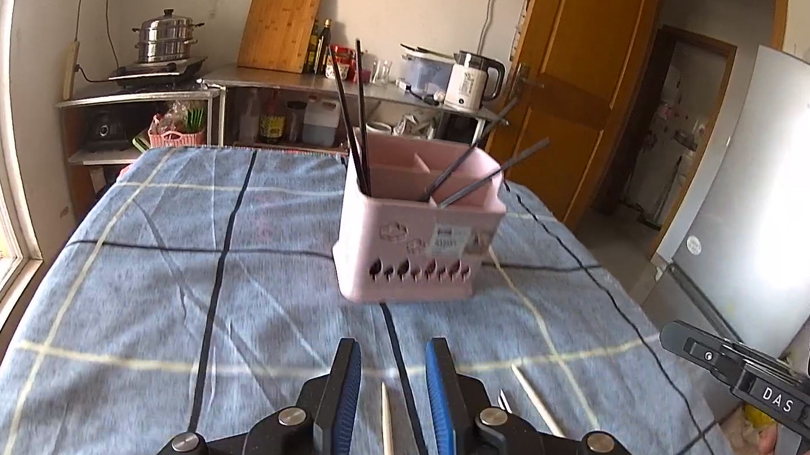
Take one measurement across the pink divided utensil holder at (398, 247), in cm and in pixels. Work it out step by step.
Physical span ≈ 17.4 cm
Edge pixels: (410, 301), (430, 139)
Span in the image = √((430 − 410)² + (301 − 139)²) = 163 px
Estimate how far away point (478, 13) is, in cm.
144.4
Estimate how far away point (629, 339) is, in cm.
37.6
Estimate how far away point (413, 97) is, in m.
1.343
